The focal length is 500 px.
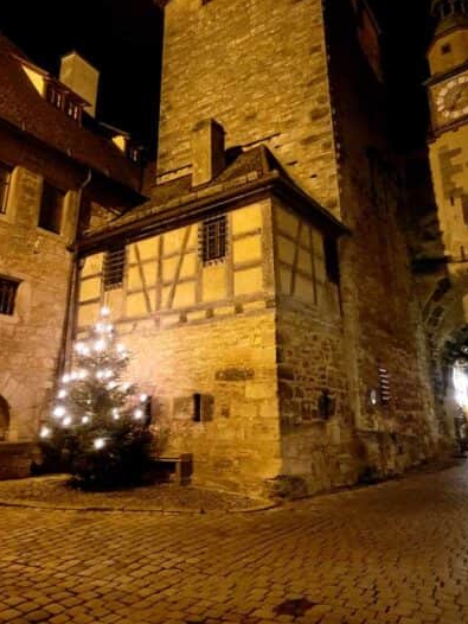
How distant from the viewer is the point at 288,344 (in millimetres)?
9623

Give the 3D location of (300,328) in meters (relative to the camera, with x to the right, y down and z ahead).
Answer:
(1.32, 0.23, 10.10)

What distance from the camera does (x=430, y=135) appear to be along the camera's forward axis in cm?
1747

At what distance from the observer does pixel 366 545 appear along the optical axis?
18.5 feet

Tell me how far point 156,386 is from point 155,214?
380cm

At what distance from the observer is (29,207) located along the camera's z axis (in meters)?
12.3

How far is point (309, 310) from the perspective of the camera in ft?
34.5

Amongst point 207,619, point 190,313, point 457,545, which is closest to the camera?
point 207,619

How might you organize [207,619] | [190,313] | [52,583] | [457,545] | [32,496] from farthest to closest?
[190,313]
[32,496]
[457,545]
[52,583]
[207,619]

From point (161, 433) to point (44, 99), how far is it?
11464 millimetres

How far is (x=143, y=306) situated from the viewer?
11.4 m

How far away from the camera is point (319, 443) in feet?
33.3

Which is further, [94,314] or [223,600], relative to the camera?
[94,314]

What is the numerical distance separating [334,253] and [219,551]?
8075 mm

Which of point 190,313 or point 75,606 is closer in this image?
point 75,606

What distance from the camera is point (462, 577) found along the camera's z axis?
4.45 m

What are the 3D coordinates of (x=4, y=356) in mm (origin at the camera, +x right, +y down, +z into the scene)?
(-5135, 883, 11433)

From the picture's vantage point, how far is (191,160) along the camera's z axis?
14.7 meters

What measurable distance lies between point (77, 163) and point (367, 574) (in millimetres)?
12419

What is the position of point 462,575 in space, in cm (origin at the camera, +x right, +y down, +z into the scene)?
(189, 213, 448)

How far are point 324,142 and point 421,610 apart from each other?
434 inches

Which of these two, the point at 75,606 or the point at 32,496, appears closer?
the point at 75,606

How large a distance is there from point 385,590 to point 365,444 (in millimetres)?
7687
